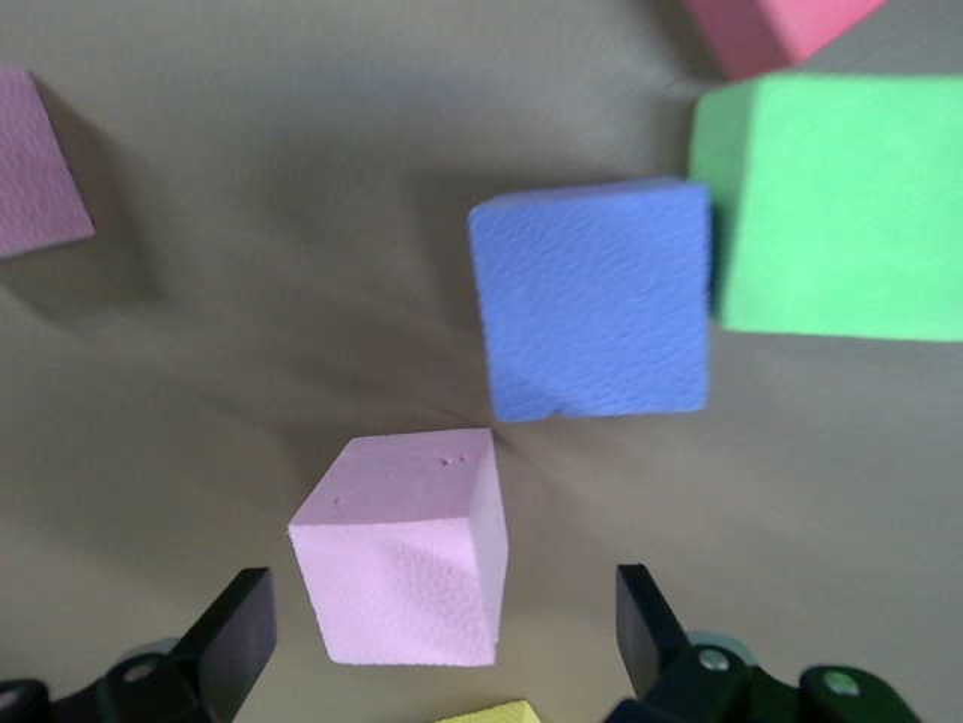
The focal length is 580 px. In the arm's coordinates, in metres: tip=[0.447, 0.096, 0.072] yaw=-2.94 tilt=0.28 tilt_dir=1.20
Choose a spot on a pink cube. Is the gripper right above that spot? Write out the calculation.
Pink cube: at (404, 565)
Going straight down, the gripper lands at: (455, 545)
Gap right in the image ≈ -0.016 m
Gap up in the image ≈ -0.009 m
Image right, in the arm's axes = (cos(yaw), sin(yaw)) = (cos(-2.94), sin(-2.94)) = (-0.980, -0.200)
Image up, in the arm's axes = (-sin(yaw), cos(yaw)) = (0.200, -0.980)
Move = gap right * image right + gap up * image up = -0.016 * (-0.980, -0.200) + (-0.009) * (0.200, -0.980) = (0.014, 0.012) m
New position = tip + move = (0.447, 0.096) + (0.014, 0.012) = (0.461, 0.108) m
Length of the move = sqrt(0.014^2 + 0.012^2) = 0.018 m
Lined up (within 0.02 m)? 0.018 < 0.02, so yes
